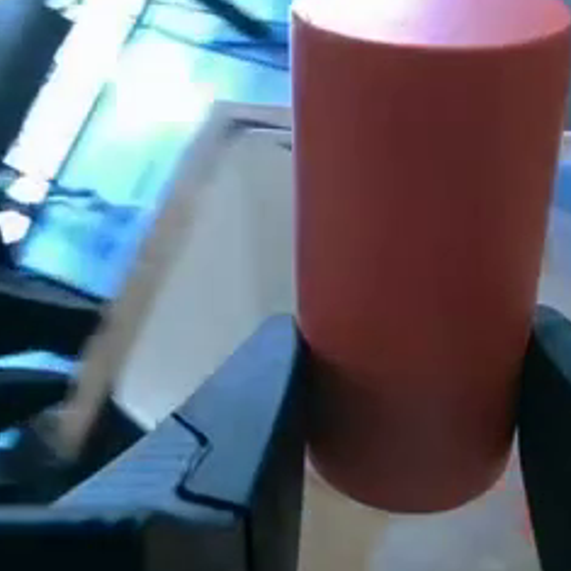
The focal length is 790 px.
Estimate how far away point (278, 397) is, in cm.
8.0
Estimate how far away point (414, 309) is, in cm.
8.4
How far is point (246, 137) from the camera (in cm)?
57.7
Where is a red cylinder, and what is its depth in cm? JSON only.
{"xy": [431, 234], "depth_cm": 8.0}
